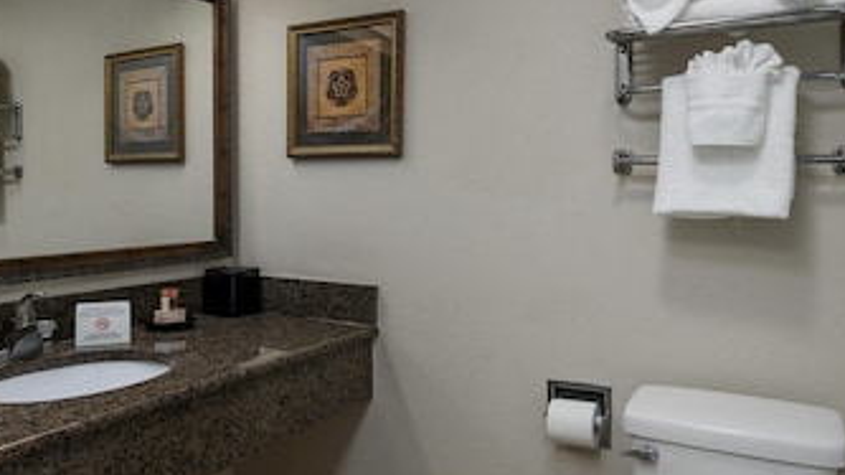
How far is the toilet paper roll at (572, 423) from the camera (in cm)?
169.2
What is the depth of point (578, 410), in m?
1.761
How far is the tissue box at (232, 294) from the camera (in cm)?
218.2
